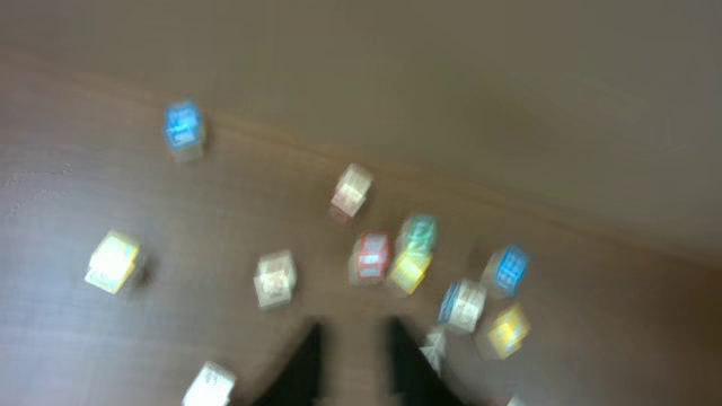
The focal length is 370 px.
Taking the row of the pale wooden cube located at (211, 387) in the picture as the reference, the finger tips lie above it.
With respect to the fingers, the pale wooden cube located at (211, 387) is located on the left.
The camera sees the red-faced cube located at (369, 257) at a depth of 38.5 centimeters.
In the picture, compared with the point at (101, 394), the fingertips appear higher.
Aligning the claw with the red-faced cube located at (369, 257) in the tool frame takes 0.9 centimeters to the right and 14.8 centimeters down.
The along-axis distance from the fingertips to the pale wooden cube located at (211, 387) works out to 13.1 centimeters.
